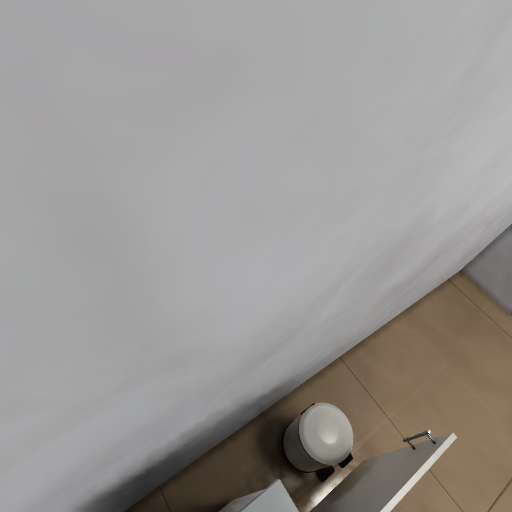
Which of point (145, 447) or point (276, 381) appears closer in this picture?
point (145, 447)

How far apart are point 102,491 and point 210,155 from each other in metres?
1.041

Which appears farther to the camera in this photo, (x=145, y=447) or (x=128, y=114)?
(x=145, y=447)

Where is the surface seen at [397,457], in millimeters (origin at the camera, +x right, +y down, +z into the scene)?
(535, 761, 1287)

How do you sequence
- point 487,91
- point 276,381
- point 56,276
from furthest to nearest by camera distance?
1. point 276,381
2. point 487,91
3. point 56,276

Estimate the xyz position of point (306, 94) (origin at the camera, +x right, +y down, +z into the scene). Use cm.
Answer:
(3.8, -12.1, 25.6)

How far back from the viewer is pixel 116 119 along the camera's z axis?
0.185 meters

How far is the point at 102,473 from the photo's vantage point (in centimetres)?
76.3

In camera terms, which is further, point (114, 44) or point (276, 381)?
point (276, 381)

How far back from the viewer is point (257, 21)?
7.51 inches

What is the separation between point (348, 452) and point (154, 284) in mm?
1501

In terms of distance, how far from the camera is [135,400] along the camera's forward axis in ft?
1.754

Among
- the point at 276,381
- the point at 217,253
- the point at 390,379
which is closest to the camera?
the point at 217,253

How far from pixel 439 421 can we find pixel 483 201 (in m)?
1.523

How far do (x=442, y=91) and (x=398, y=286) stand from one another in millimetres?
1060

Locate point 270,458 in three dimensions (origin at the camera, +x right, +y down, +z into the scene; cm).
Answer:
(7.4, 103.3, 173.6)

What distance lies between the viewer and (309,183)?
1.164 feet

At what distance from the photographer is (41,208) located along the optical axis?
0.198 meters

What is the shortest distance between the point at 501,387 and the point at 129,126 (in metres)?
2.732

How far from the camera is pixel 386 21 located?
24.8cm

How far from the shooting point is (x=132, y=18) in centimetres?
15.5

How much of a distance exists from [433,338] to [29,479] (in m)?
2.387

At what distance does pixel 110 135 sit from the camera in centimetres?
19.0
